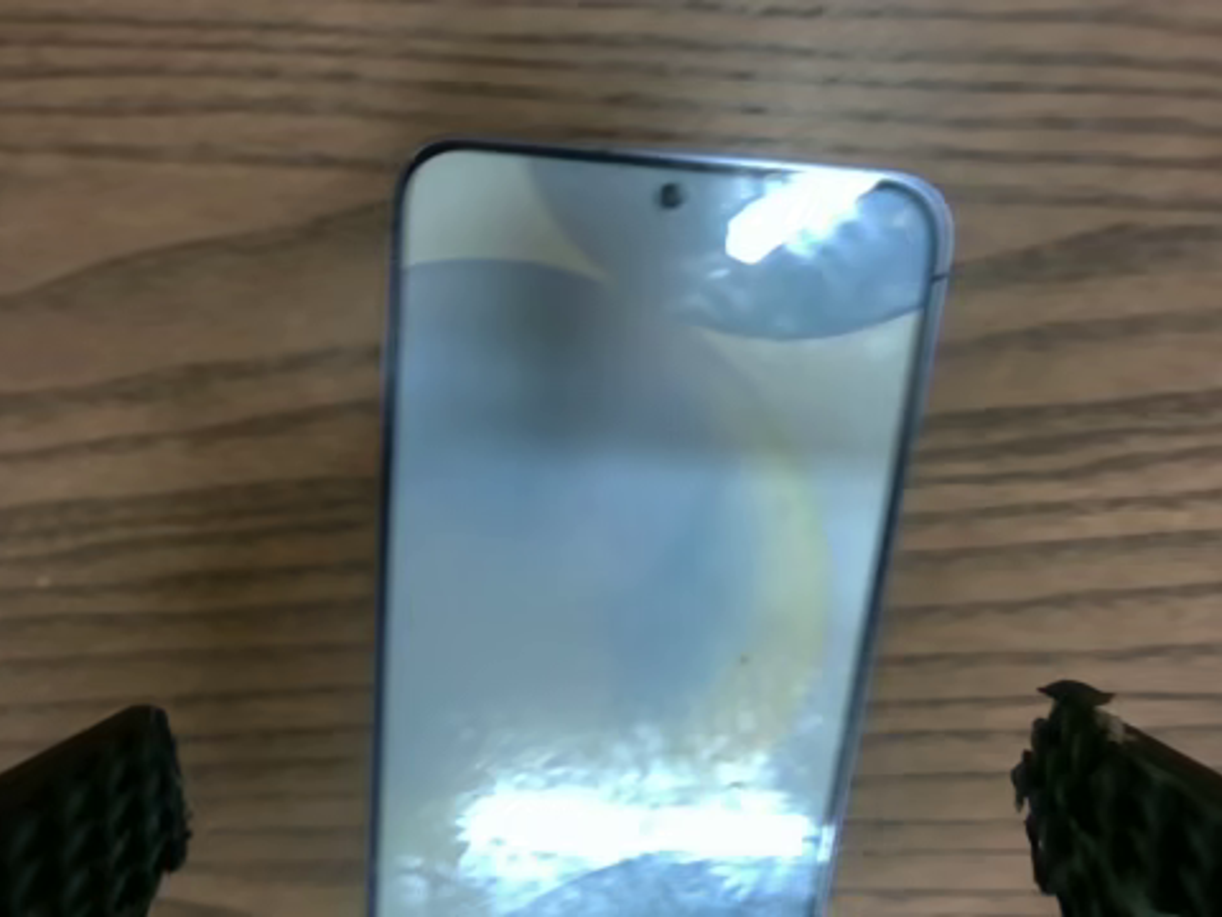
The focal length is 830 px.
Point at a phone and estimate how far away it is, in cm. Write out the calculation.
Position in the image: (665, 309)
Endpoints: (386, 525), (884, 561)
Apparent size = √((884 - 386)² + (561 - 525)²) = 499 px
Actual size ≈ 7.4 cm
Depth = focal length × actual size / apparent size = 830 × 7.4 / 499 = 12.3 cm
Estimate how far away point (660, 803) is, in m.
0.132
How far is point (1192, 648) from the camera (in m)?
0.132
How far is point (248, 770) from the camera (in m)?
0.142
